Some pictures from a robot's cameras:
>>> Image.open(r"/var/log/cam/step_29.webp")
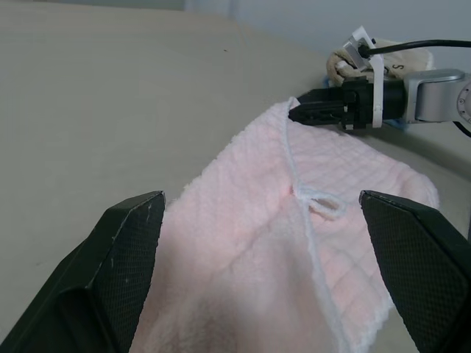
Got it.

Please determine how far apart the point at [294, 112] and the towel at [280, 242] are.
about 21.0 cm
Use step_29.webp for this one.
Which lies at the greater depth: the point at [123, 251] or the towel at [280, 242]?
the towel at [280, 242]
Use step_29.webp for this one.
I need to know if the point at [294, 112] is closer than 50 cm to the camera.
yes
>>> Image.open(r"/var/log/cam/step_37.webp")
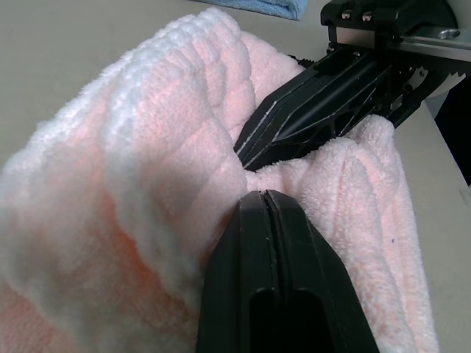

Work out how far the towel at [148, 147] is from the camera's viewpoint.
about 7.4 cm
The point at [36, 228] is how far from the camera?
about 6.5 cm
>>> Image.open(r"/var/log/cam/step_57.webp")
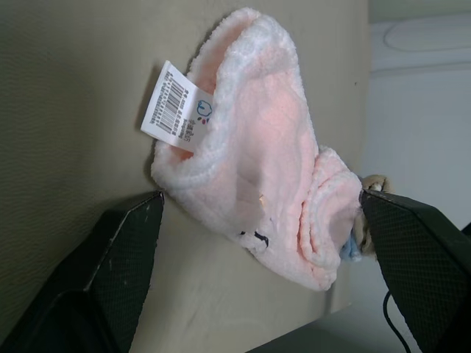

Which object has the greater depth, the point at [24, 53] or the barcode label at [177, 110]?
the barcode label at [177, 110]
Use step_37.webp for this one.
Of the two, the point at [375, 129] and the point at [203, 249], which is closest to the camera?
the point at [203, 249]
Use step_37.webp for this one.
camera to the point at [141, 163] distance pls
about 7.2 cm
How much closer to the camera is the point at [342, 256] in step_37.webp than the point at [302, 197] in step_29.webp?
14.0 cm
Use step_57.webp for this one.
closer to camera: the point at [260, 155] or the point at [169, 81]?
the point at [169, 81]
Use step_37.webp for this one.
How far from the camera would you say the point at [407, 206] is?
about 10.2 cm
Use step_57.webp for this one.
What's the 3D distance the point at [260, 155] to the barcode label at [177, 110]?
about 5.5 cm
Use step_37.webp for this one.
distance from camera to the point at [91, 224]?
about 6.9 cm
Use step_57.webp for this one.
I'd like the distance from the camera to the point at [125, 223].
about 7.1 cm
